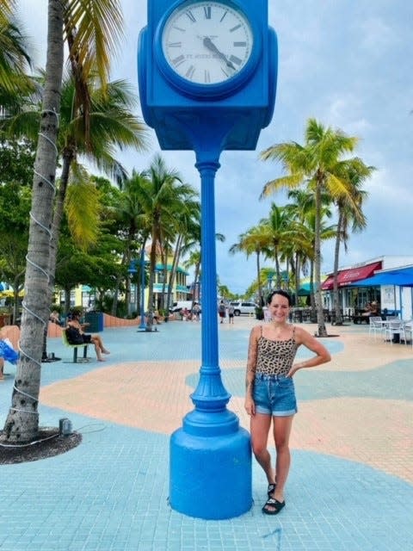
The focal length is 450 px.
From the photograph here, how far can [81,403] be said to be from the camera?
277 inches

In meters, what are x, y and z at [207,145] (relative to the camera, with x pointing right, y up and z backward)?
(0.01, 1.10, -3.78)

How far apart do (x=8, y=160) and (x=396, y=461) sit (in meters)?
14.0

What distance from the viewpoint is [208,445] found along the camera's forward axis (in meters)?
3.24

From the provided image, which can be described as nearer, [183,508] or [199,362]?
[183,508]

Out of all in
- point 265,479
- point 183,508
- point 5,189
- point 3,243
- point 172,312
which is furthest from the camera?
point 172,312

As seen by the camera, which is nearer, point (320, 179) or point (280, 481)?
point (280, 481)

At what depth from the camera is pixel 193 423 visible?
11.2ft

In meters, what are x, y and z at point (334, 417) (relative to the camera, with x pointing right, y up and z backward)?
(1.74, -1.94, -6.11)

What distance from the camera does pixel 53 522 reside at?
3275 mm

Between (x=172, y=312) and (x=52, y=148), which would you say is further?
(x=172, y=312)

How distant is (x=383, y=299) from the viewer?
90.8 ft

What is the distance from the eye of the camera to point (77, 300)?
64688 mm

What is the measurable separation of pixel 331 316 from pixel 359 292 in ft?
17.6

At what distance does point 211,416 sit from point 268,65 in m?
2.80

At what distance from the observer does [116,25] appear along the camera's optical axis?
573 cm

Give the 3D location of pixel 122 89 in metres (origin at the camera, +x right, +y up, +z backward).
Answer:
(-2.39, 5.29, -12.77)

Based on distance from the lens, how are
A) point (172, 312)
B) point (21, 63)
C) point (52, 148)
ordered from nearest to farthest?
point (52, 148) < point (21, 63) < point (172, 312)

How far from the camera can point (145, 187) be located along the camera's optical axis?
25.1 meters

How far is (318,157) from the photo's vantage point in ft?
59.9

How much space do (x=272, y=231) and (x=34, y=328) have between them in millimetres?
31363

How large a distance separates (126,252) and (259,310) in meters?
14.1

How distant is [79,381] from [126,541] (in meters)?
6.16
